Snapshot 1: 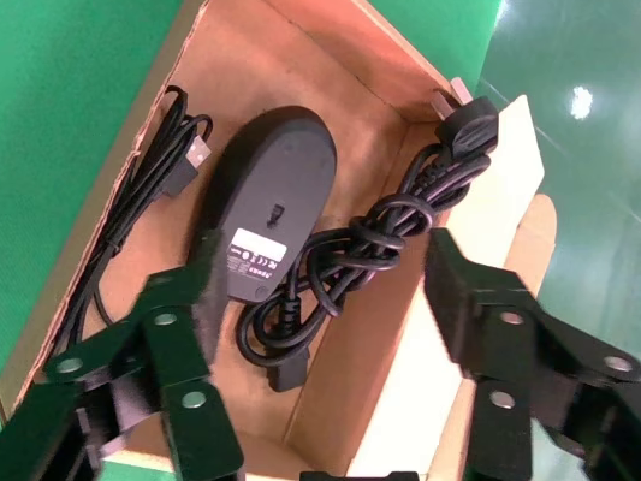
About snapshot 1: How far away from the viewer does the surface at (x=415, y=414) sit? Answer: 40 cm.
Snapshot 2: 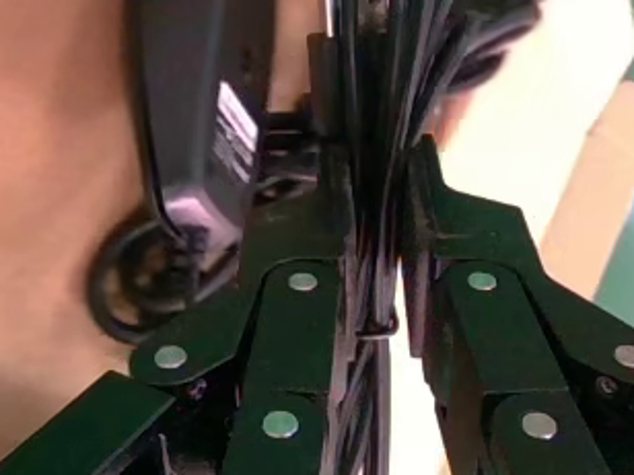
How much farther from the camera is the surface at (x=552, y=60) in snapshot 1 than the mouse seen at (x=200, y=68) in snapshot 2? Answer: 116 cm.
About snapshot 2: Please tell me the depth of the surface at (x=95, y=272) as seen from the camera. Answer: 29 cm.
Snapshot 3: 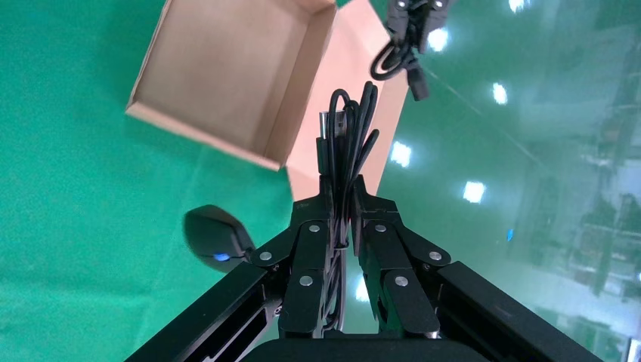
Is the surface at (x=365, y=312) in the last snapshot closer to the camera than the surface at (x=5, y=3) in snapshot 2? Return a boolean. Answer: False
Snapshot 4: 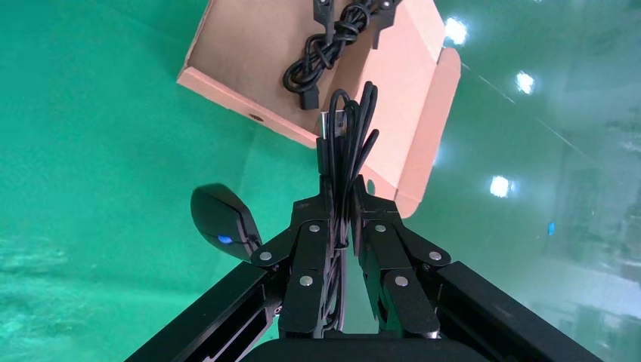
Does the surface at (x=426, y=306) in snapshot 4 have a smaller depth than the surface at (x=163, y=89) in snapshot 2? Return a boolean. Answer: True
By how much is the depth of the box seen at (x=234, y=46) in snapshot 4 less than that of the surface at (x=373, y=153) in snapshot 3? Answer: 19 cm.
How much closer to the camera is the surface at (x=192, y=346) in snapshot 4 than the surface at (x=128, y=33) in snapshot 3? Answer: 28 cm.
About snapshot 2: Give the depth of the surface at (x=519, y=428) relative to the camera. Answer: 9 cm.
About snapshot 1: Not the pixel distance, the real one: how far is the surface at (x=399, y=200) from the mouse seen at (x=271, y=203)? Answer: 7 cm.
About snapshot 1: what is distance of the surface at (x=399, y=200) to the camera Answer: 28 cm.
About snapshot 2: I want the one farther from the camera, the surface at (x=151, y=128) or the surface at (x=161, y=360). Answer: The surface at (x=151, y=128).
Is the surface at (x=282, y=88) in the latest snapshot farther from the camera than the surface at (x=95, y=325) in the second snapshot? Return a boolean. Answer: True
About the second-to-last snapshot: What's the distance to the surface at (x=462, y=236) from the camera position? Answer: 75 cm.
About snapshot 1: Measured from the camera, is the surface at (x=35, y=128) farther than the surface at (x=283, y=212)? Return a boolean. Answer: False
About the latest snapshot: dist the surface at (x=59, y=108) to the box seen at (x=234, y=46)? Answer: 18 cm.
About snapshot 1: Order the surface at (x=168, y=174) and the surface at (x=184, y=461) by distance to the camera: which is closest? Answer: The surface at (x=184, y=461).
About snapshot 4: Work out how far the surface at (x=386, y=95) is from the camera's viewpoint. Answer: 48 cm.
